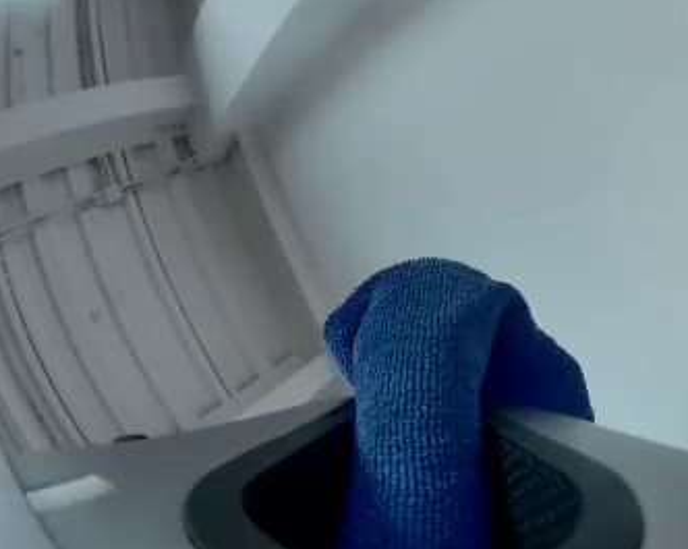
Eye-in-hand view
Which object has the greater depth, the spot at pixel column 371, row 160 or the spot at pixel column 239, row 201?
The spot at pixel column 239, row 201.
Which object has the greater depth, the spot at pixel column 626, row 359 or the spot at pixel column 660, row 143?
The spot at pixel column 626, row 359.
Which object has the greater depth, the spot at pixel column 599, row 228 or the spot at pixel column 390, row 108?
The spot at pixel column 390, row 108.
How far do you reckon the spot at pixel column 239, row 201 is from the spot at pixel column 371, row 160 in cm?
Approx. 92.6 cm.
